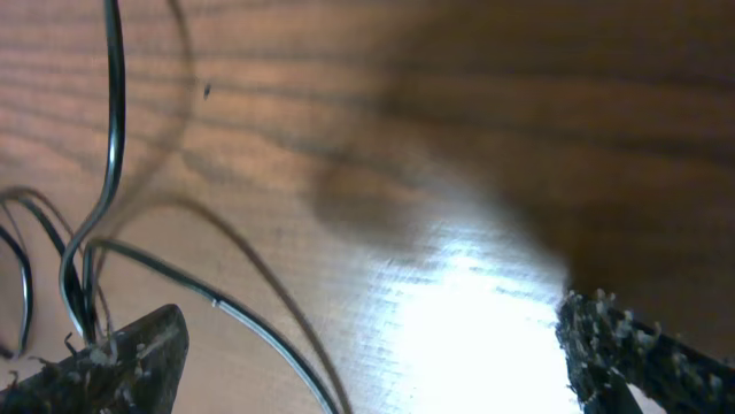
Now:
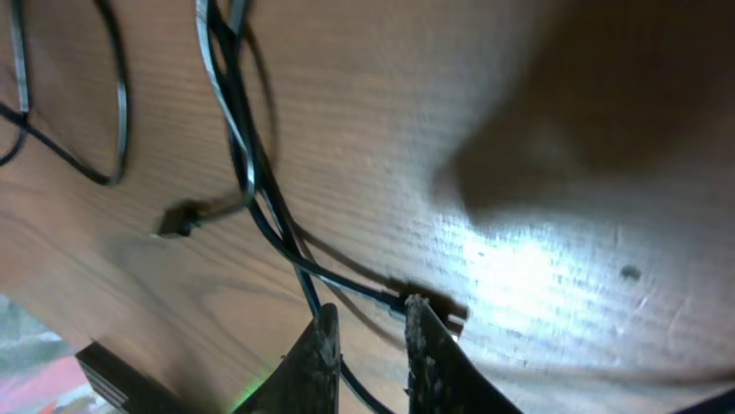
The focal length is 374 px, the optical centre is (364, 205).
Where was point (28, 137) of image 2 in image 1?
out of view
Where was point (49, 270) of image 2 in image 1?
out of view
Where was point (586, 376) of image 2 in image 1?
out of view
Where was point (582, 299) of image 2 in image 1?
out of view
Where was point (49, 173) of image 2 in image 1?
out of view
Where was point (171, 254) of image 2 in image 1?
out of view
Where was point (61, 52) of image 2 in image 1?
out of view
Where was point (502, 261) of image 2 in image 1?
out of view
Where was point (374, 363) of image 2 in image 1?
out of view
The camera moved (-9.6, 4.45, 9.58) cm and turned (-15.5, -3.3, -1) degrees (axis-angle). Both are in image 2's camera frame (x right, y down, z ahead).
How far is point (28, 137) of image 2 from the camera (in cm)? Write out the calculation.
Match in image 1: out of view, so can't triangulate
Depth by eye ≈ 25.9 cm
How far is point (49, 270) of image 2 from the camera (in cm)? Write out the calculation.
Match in image 1: out of view, so can't triangulate
Depth by eye ≈ 38.1 cm
